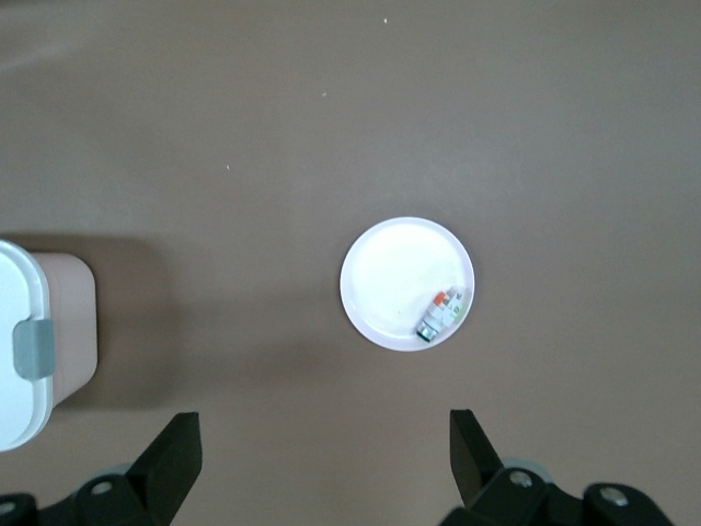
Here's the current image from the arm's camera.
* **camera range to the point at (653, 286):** 595 millimetres.
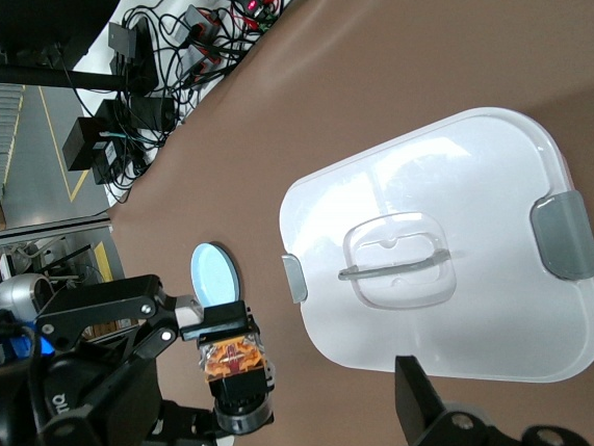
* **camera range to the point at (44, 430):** 104 millimetres.
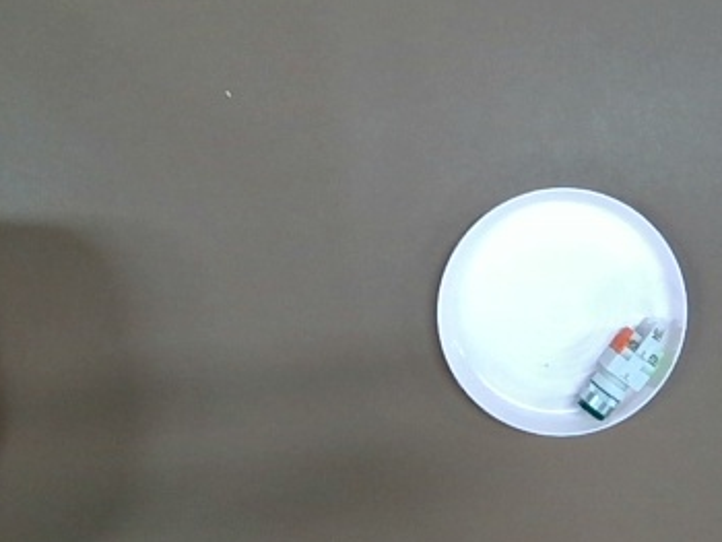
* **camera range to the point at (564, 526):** 597 millimetres.
